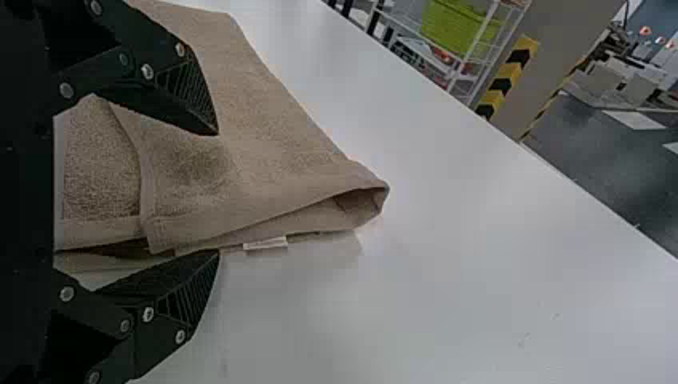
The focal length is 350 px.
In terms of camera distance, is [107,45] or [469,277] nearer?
[107,45]

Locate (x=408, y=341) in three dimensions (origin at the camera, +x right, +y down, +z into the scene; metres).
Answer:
(0.039, 0.091, 0.208)

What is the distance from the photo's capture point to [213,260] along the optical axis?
182 millimetres

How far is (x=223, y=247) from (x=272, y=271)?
0.035 meters

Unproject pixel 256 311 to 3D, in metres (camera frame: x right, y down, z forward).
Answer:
(-0.048, 0.067, 0.191)

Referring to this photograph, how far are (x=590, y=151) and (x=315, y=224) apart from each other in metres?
4.317

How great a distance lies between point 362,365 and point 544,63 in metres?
2.657

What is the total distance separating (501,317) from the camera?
0.249m

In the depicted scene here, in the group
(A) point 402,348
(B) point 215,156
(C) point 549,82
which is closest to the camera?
(A) point 402,348

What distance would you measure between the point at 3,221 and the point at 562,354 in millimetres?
302

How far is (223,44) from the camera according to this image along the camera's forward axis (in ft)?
1.323

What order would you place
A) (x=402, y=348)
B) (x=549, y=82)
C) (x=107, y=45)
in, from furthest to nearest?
(x=549, y=82) > (x=402, y=348) > (x=107, y=45)

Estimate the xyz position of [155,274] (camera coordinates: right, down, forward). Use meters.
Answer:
(-0.085, 0.038, 0.157)

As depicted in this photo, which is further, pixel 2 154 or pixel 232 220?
pixel 232 220

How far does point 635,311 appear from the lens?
30.8 centimetres

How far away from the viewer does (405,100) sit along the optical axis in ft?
1.697

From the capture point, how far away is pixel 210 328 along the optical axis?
0.176m

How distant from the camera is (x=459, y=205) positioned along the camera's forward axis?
34.4 centimetres

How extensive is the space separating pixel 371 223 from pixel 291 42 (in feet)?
1.273

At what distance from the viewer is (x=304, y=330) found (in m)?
0.192

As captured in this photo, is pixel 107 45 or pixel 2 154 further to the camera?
pixel 107 45

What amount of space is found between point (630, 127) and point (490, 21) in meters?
5.141

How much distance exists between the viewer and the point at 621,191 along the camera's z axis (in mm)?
3018
